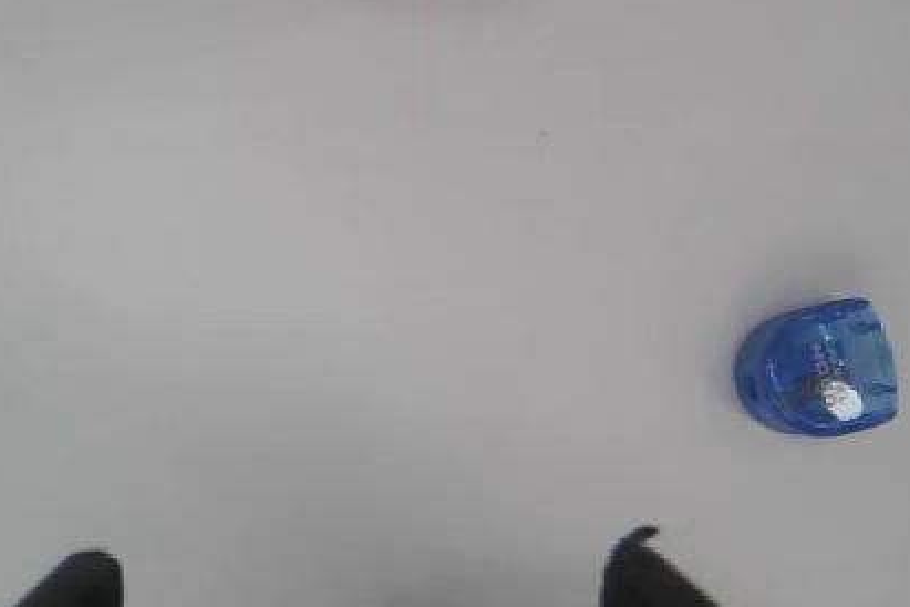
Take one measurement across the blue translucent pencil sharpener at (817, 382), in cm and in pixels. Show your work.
Real span ≈ 3.5 cm
Edge pixels: (800, 311), (830, 434)
Span in pixels = √((830 - 800)² + (434 - 311)²) = 127 px
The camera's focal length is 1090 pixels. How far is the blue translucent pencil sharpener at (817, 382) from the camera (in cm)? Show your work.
Distance from the camera = focal length × real span / span in pixels = 1090 × 3.5 / 127 = 30.0 cm
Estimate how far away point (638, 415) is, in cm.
32.0
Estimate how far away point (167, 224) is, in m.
0.32
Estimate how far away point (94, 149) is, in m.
0.32
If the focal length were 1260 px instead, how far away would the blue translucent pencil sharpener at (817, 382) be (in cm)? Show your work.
Distance from the camera = focal length × real span / span in pixels = 1260 × 3.5 / 127 = 34.7 cm
